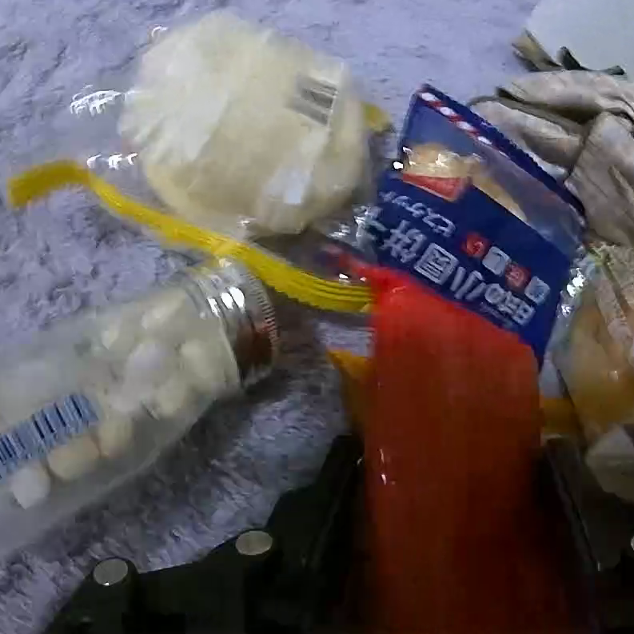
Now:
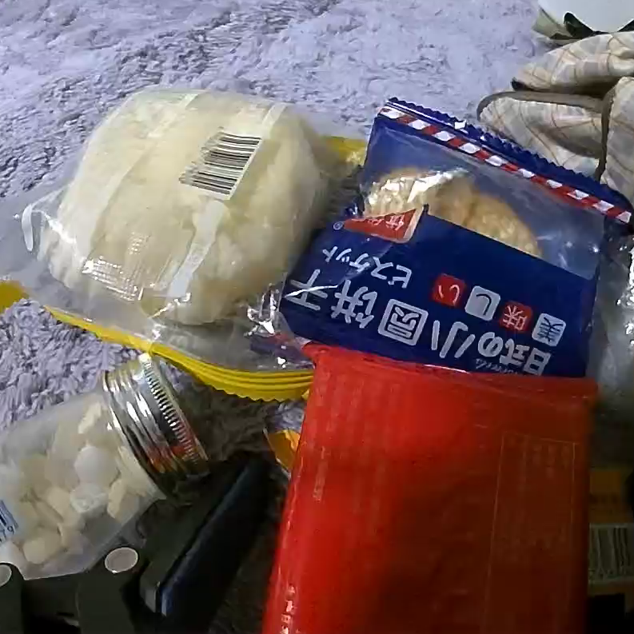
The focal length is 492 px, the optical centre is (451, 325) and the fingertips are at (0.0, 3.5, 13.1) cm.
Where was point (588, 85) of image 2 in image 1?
[570, 110]
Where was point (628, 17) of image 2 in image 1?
[612, 62]
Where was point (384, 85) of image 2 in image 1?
[390, 63]
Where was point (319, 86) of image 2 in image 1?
[335, 50]
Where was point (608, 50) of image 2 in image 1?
[592, 86]
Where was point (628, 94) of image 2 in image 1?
[605, 126]
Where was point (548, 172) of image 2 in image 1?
[535, 170]
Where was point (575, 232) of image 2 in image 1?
[557, 221]
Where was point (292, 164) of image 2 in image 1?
[357, 117]
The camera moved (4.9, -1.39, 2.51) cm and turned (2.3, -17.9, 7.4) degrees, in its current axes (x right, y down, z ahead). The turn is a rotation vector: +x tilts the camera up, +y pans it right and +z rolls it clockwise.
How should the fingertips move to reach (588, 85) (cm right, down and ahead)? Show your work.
In image 1: (570, 110)
Lens distortion: large, but it has little effect on this depth
Corrected for the turn = (570, 110) rotated by (-2.3, 17.9, -7.4) degrees = (715, 82)
Shift in x = 715 - 588 = 127 px
Pixels from centre = 715 - 451 = 264 px
Depth = (focal length * move right - pixels from centre * move ahead) / shift = (492 * 4.9 - 264 * 2.51) / 127 = (2410.8 - 662.64) / 127 = 1748.16 / 127 = 13.8 cm
Right of the camera: about 4.3 cm
Down from the camera: about -7.6 cm
From the fingertips = (right, down, depth) - fingertips = (4.3, -7.6, 13.8) - (0.0, 3.5, 13.1) = (4.3, -11.1, 0.7) cm
Between the fingers? no
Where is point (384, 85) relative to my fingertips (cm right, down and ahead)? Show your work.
In image 1: (390, 63)
Lens distortion: large, but it has little effect on this depth
Corrected for the turn = (390, 63) rotated by (-2.3, 17.9, -7.4) degrees = (513, 88)
Shift in x = 513 - 384 = 129 px
Pixels from centre = 513 - 451 = 62 px
Depth = (focal length * move right - pixels from centre * move ahead) / shift = (492 * 4.9 - 62 * 2.51) / 129 = (2410.8 - 155.62) / 129 = 2255.18 / 129 = 17.5 cm
Right of the camera: about -2.6 cm
Down from the camera: about -9.4 cm
From the fingertips = (right, down, depth) - fingertips = (-2.6, -9.4, 17.5) - (0.0, 3.5, 13.1) = (-2.6, -12.9, 4.4) cm
Between the fingers? no
